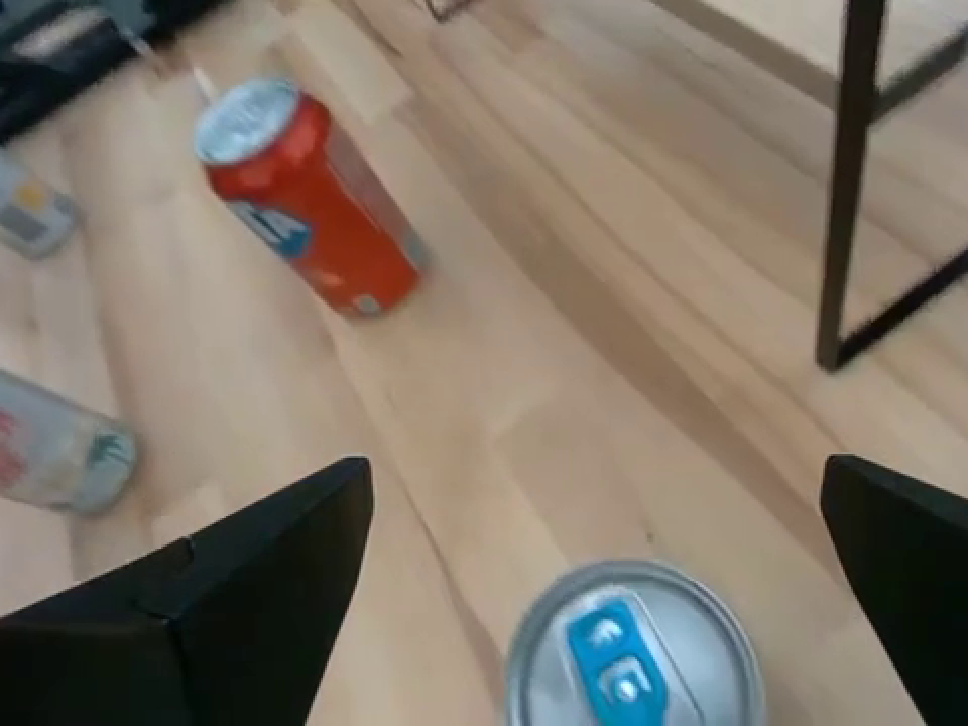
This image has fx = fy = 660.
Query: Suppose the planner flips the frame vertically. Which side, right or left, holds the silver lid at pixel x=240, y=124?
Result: left
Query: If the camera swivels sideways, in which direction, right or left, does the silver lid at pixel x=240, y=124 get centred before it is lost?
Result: left
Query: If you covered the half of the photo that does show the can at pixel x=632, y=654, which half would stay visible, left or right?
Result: left
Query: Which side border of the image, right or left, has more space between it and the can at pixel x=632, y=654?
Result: left
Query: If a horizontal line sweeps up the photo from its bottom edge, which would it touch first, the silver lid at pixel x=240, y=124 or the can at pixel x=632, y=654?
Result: the can
